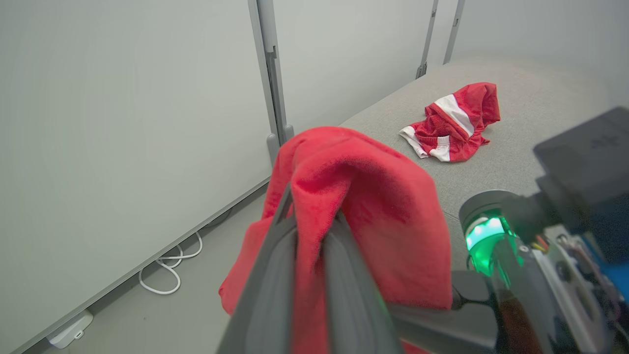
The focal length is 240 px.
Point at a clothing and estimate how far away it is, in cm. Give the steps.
Pixel: (444, 136)
Edges: (419, 155), (496, 93)
Apparent size = sqrt((496 - 419)^2 + (155 - 93)^2) = 99 px
True size: about 19.1 cm
Depth = focal length * true size / apparent size = 240 * 19.1 / 99 = 46.3 cm
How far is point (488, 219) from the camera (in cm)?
14.1
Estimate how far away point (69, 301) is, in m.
0.525
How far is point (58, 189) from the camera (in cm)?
43.9
